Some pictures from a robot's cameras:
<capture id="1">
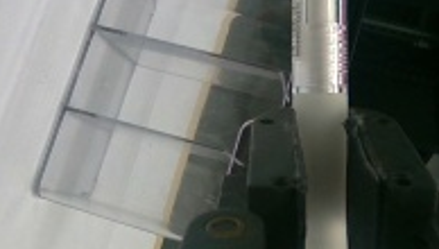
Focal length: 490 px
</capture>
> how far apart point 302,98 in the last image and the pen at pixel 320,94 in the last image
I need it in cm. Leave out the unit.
0.3
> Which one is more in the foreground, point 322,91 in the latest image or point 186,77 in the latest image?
point 322,91 in the latest image
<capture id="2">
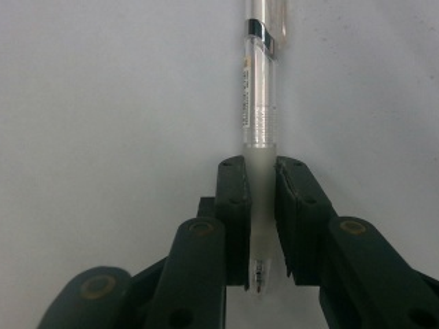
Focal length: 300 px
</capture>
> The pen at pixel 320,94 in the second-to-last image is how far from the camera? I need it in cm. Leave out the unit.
8.6
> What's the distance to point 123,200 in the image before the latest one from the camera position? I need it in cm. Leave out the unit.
22.4
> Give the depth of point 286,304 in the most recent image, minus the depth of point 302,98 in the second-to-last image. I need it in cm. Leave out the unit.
2.3
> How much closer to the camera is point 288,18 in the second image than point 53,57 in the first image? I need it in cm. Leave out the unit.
12.2
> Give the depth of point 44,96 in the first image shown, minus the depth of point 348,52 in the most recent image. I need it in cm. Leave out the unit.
12.1
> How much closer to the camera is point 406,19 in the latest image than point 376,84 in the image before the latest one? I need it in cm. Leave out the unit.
206.2
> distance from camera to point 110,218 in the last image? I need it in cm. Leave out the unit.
11.8
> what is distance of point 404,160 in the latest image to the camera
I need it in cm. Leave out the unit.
10.8
